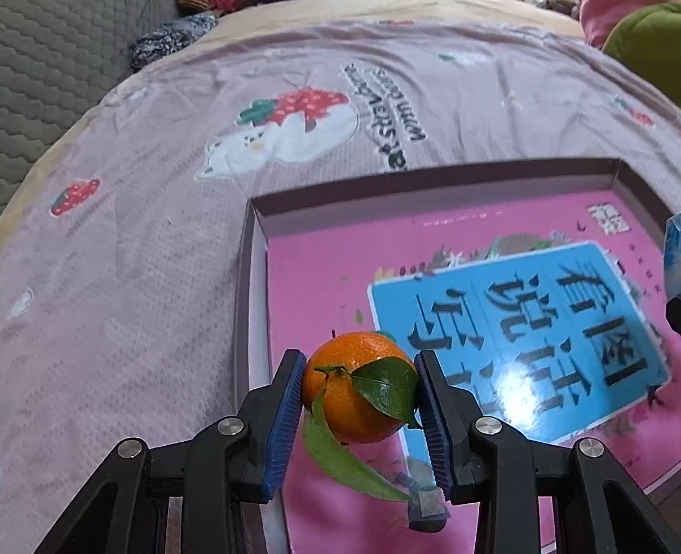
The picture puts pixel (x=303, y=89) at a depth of 36.4 cm.
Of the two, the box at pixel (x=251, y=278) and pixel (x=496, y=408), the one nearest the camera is pixel (x=496, y=408).
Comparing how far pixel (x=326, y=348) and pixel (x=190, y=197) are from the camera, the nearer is pixel (x=326, y=348).
